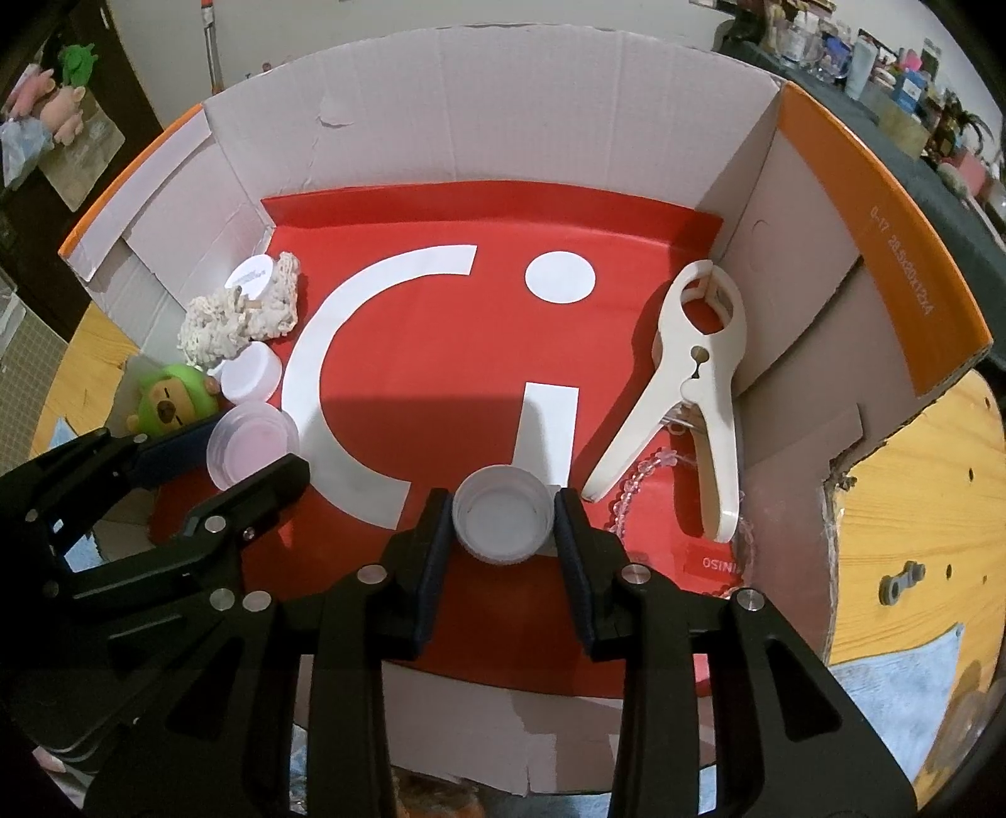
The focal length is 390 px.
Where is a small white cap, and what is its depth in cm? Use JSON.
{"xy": [503, 520], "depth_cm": 11.0}
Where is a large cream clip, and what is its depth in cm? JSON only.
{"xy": [698, 391], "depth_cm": 11.9}
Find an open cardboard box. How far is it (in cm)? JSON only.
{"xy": [503, 114], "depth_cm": 12.5}
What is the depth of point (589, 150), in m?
0.132
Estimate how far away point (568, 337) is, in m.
0.150
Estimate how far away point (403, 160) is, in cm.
14.9
